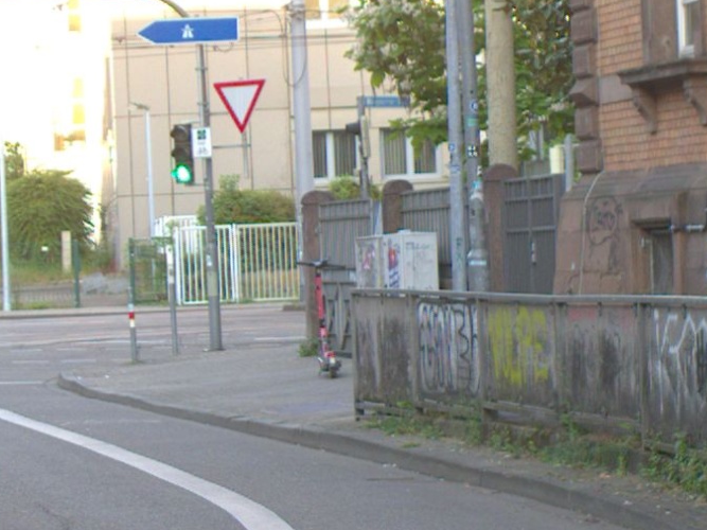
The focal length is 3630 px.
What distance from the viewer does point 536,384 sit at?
24.7 metres

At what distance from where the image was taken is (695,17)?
30596 mm

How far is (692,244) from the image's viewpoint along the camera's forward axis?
99.3ft

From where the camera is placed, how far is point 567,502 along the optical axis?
21.7 metres

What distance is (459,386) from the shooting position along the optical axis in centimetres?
2691

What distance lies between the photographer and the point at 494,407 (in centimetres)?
2559

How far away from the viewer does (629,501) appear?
20411mm
